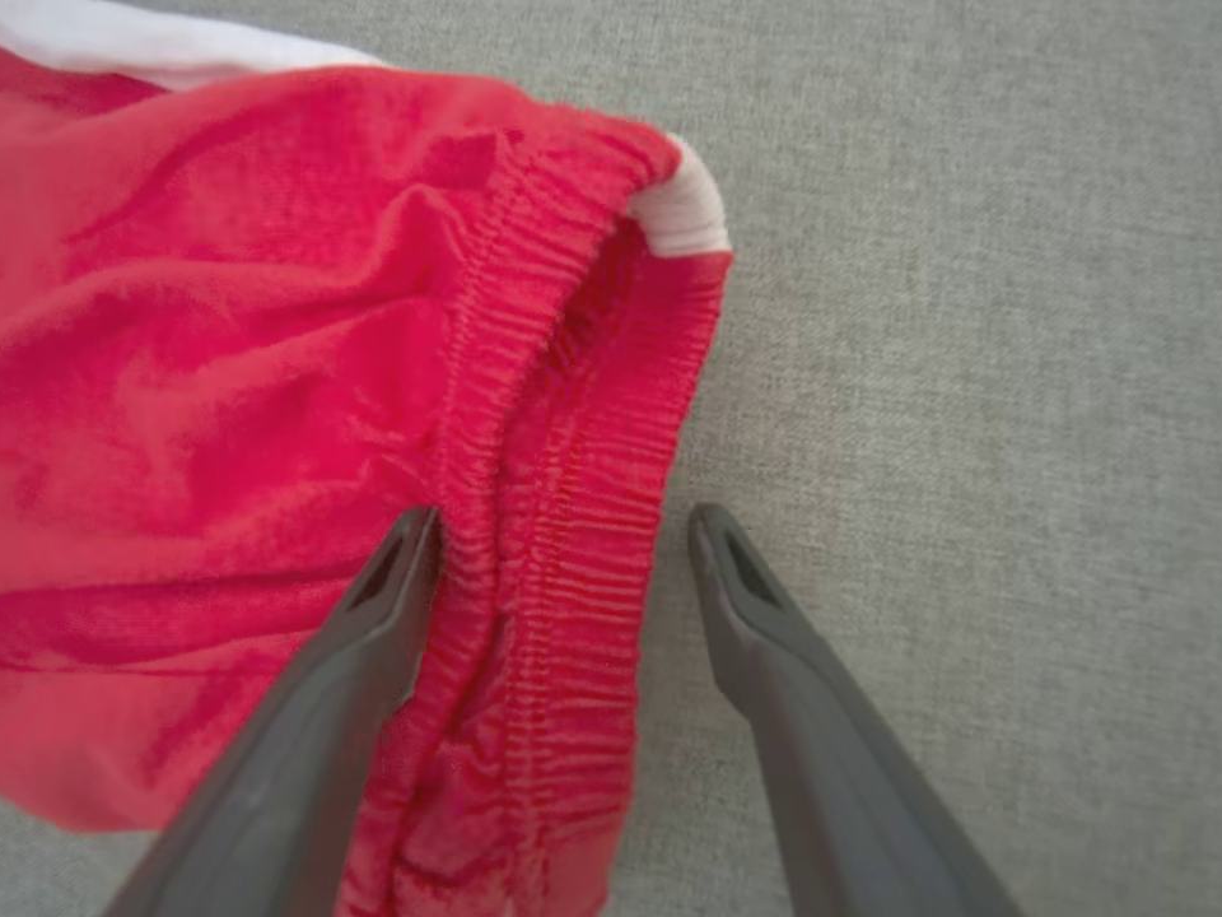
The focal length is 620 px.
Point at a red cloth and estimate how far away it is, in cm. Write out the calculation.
Location: (237, 313)
Edges: (132, 826), (272, 75)
Size in the image = √((272 − 132)² + (826 − 75)²) = 764 px
Real size ≈ 13.1 cm
Distance = focal length × real size / size in the image = 620 × 13.1 / 764 = 10.6 cm
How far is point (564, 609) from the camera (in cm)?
9.7
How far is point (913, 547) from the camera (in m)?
0.097
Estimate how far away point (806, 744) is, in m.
0.062
